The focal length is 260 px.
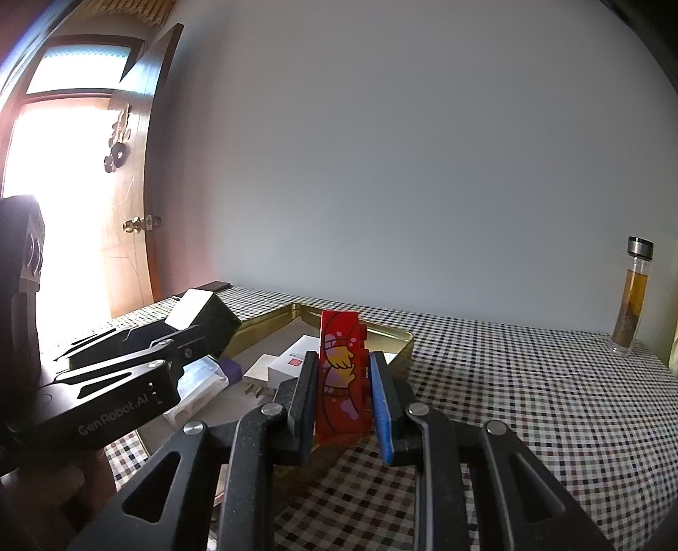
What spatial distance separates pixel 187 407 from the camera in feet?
0.63

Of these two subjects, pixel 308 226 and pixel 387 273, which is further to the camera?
pixel 308 226

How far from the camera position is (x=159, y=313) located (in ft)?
1.56

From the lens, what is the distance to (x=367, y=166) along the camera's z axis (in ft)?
1.61

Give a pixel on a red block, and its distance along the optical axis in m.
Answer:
[341, 377], 0.112 m

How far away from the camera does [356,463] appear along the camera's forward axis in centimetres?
18.0

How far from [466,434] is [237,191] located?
745mm

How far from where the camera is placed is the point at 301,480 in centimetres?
14.5

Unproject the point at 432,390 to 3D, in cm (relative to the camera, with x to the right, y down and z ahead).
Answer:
(10.4, 11.4, 27.0)

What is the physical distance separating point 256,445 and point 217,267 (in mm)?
795

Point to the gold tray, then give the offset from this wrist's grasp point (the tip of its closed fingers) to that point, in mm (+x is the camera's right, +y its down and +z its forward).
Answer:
(391, 336), offset (61, 20, 188)

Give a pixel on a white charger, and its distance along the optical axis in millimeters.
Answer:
(293, 364), 241 millimeters

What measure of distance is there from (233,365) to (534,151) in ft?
1.99

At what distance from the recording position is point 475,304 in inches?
18.31

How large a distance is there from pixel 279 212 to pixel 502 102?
56.8 centimetres

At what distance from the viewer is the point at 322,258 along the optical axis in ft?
1.93

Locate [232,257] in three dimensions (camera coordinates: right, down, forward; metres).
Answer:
(-0.320, -0.101, 0.711)

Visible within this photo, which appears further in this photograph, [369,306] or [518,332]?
[369,306]

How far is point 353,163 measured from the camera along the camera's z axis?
50.0 cm

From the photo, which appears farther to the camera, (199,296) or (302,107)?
(302,107)
